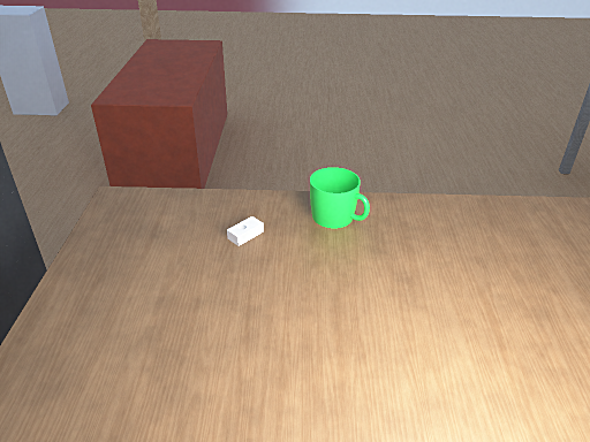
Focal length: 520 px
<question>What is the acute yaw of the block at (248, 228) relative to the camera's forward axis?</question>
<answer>44°</answer>
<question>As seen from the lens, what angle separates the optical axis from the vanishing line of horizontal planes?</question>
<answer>36°</answer>
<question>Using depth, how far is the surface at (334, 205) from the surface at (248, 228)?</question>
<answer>16.2 cm</answer>
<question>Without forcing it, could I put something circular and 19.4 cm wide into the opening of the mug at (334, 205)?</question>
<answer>No</answer>
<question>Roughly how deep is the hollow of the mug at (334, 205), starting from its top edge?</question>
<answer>8.0 cm</answer>
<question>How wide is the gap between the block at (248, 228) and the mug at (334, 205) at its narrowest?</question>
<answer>9.9 cm</answer>
